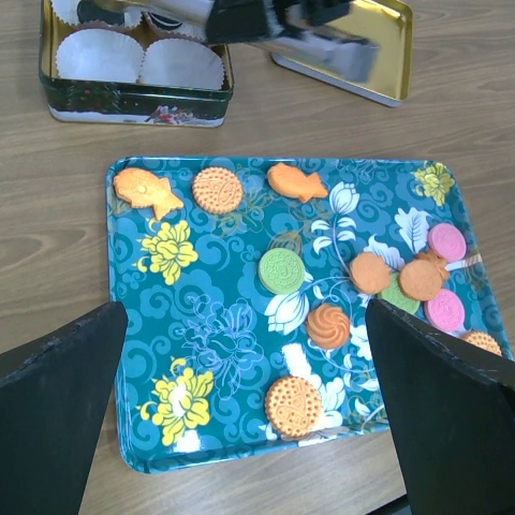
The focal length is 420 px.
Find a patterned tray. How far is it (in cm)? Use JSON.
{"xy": [224, 354], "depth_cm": 35.4}
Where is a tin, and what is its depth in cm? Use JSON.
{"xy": [133, 104], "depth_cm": 38.3}
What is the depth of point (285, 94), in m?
0.472
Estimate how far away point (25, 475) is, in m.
0.083
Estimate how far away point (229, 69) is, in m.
0.405
